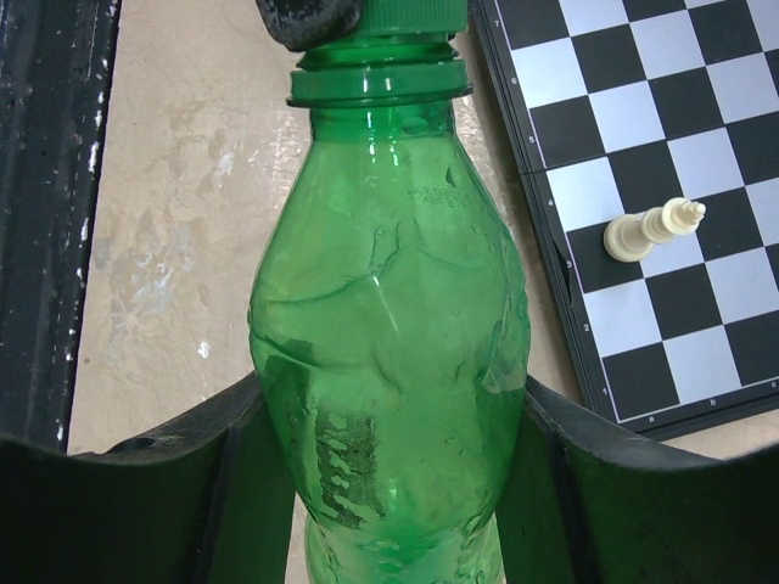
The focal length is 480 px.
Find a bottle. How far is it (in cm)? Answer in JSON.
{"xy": [391, 327], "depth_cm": 7.9}
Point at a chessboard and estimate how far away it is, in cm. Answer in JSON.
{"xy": [639, 104], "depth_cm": 26.7}
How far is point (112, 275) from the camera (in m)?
0.274
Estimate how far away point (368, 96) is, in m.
0.070
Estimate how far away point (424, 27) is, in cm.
6.9
